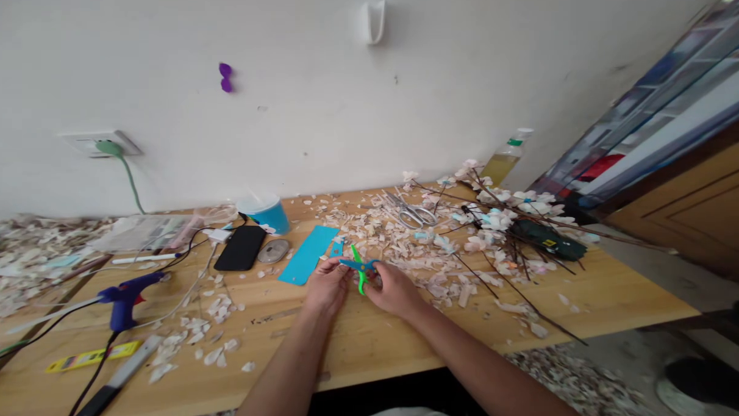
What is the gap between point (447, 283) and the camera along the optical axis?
41.2 centimetres

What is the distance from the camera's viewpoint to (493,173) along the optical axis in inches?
25.56

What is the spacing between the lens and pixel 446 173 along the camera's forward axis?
698 mm

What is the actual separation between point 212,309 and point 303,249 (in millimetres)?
228

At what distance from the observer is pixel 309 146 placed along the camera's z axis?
526 millimetres

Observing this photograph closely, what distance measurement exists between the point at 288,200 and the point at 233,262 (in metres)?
0.30

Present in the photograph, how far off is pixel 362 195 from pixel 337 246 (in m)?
0.26

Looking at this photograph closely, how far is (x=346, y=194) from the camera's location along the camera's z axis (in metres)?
0.67

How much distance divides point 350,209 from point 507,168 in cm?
51.0

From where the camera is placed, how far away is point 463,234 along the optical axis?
20.65 inches

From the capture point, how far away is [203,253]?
458 mm

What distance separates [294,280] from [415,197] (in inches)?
18.93

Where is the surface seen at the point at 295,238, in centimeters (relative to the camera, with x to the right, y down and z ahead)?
(-20.2, 10.9, 50.9)

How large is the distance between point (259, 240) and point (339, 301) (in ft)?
0.94

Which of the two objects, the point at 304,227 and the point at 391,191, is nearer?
the point at 304,227

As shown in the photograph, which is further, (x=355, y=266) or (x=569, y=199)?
(x=569, y=199)

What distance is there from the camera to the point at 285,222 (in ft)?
1.63

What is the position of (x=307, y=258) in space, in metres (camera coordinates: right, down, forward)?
(-0.152, 0.162, 0.453)

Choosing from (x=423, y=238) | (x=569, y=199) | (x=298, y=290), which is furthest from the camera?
(x=569, y=199)

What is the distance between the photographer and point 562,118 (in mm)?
667

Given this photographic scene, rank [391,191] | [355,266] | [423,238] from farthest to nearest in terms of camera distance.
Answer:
1. [391,191]
2. [423,238]
3. [355,266]

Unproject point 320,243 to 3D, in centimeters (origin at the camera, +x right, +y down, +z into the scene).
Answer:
(-13.0, 12.2, 49.4)

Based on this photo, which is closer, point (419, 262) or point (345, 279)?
point (345, 279)
